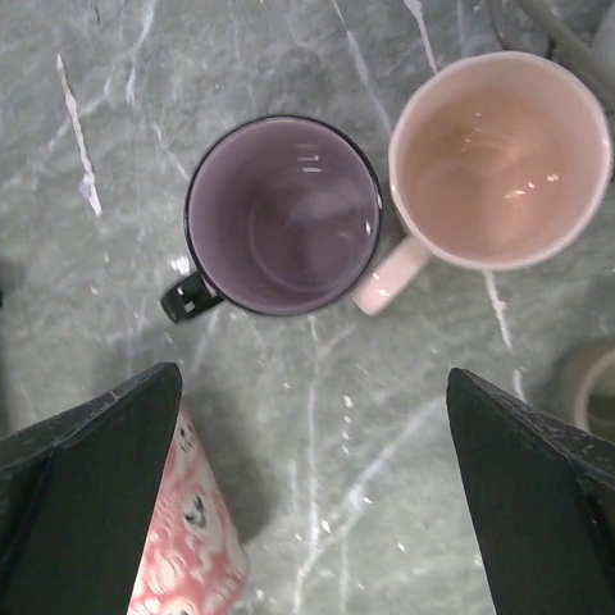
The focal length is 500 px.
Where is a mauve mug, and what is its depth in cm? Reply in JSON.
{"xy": [283, 214], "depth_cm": 30.2}
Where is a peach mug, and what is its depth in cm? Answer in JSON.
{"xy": [504, 156], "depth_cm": 24.8}
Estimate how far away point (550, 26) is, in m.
0.253
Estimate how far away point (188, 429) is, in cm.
28.7
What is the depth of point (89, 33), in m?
0.315
